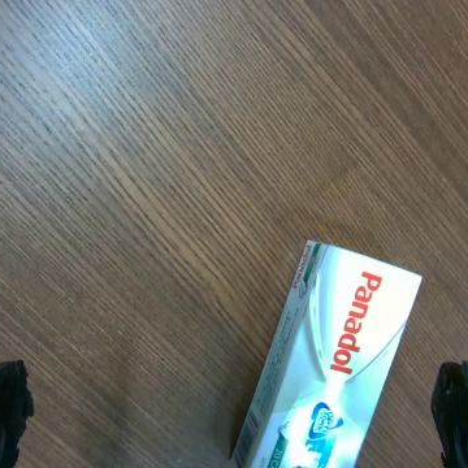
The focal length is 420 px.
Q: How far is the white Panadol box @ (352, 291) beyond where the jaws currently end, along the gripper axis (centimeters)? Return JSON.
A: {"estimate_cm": 8.9}
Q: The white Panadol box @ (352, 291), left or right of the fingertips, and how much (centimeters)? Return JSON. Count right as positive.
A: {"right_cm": 5.4}
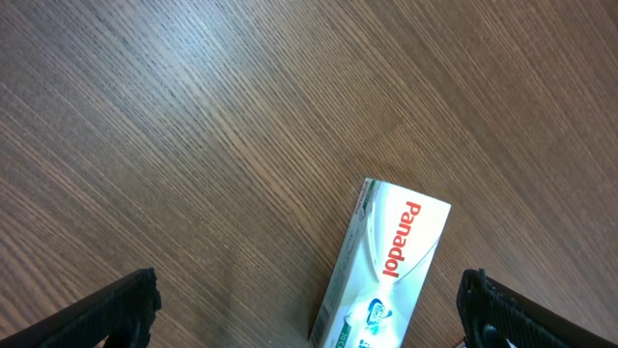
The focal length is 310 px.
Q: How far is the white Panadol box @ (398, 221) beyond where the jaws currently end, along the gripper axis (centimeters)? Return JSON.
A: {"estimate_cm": 8.7}
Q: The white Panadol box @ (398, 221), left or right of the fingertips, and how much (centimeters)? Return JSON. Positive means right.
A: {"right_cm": 5.4}
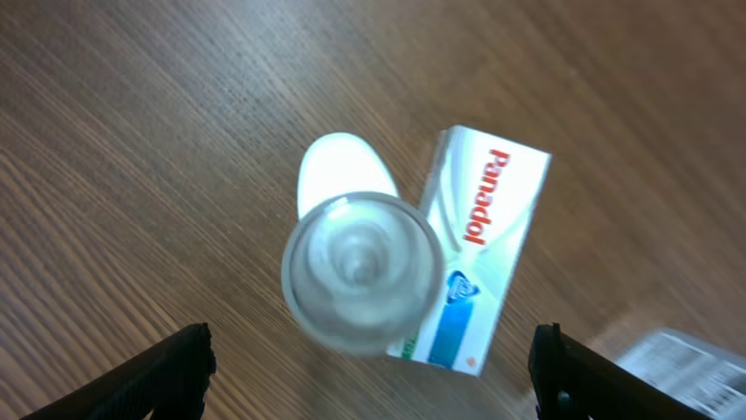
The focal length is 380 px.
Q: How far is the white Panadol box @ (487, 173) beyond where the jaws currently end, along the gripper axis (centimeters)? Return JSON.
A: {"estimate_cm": 10.6}
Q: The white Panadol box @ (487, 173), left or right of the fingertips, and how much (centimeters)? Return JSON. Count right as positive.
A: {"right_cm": 5.7}
